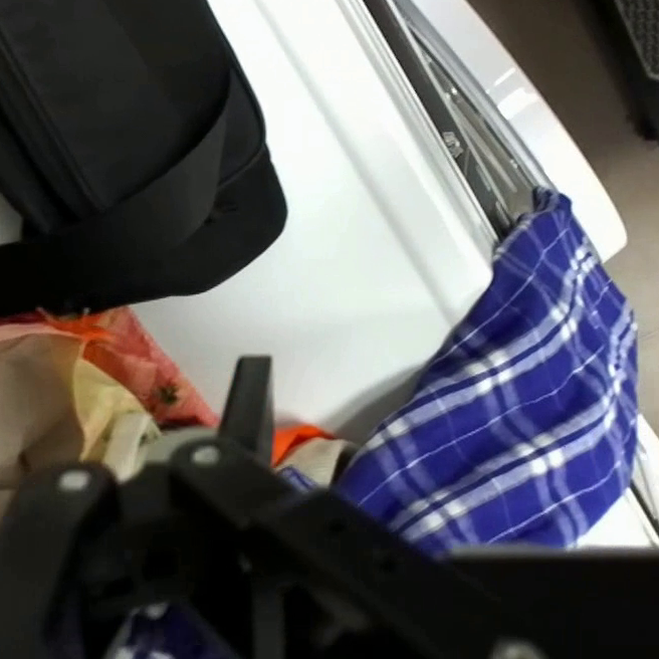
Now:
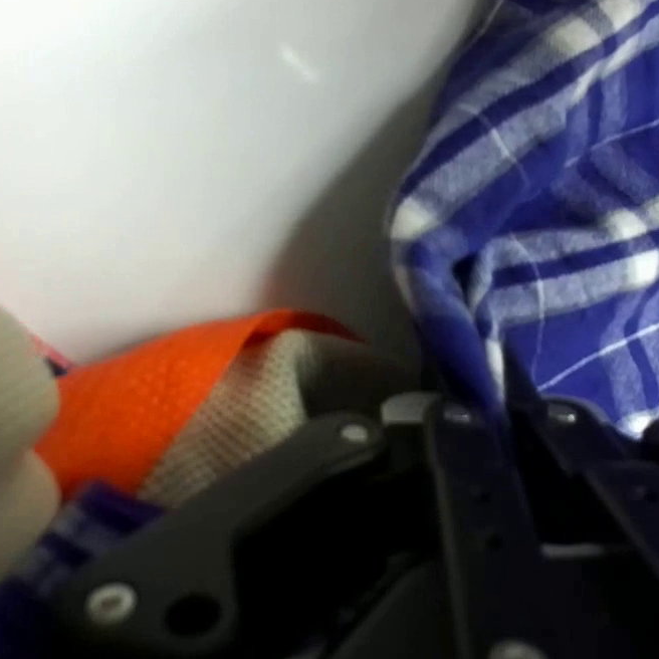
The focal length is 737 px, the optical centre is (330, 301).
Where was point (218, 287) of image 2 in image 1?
[283, 413]
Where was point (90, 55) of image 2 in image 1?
[253, 320]
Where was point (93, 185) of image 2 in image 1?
hidden
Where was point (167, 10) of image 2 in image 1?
[285, 308]
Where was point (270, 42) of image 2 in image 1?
[325, 323]
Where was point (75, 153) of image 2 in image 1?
[240, 352]
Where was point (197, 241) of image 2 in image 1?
[279, 393]
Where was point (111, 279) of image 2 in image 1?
hidden
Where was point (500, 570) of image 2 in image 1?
on the gripper
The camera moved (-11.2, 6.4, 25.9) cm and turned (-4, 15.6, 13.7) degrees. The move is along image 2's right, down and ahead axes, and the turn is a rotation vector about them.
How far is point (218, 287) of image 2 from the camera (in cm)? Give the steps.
Same point in image 1: (283, 413)
Lens distortion: small
Without the rotation = (283, 413) rotated by (4, -15.6, -13.7) degrees = (100, 398)
Shift in x = 100 - 218 = -118 px
Pixels from centre = 100 - 330 = -230 px
Depth = (focal length * move right - pixels from centre * move ahead) / shift = (737 * (-11.2) - (-230) * 25.9) / (-118) = (-8254.4 - (-5957)) / (-118) = -2297.4 / (-118) = 19.5 cm
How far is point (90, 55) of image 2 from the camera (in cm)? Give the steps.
Same point in image 1: (253, 320)
Lens distortion: small
Without the rotation = (253, 320) rotated by (4, -15.6, -13.7) degrees = (42, 312)
Shift in y = 312 - 55 = 257 px
Pixels from centre = 312 - 301 = 11 px
Depth = (focal length * move down - pixels from centre * move ahead) / shift = (737 * 6.4 - 11 * 25.9) / 257 = (4716.8 - 284.9) / 257 = 4431.9 / 257 = 17.2 cm
